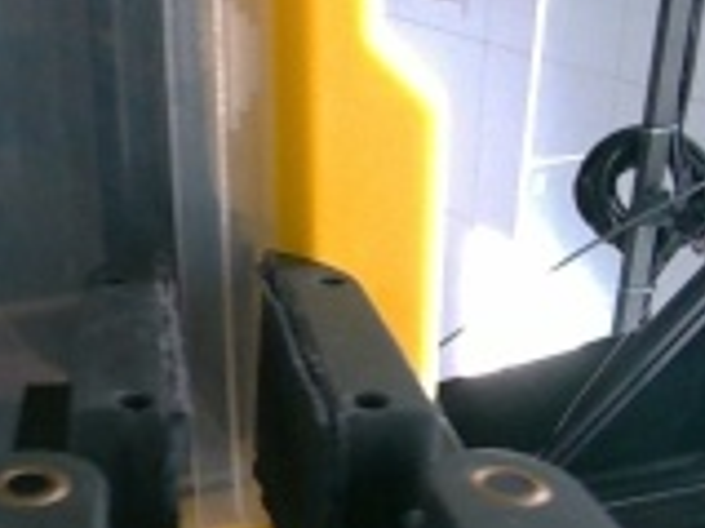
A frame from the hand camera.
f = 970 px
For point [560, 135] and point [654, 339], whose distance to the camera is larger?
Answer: Point [560, 135]
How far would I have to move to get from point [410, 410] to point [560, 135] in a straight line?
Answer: 2.084 m
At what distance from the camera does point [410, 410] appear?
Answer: 0.075 m
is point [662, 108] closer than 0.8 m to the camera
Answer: No
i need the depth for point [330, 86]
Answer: 0.097 m
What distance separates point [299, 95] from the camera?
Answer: 0.095 m
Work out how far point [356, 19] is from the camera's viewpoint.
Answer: 0.095 m
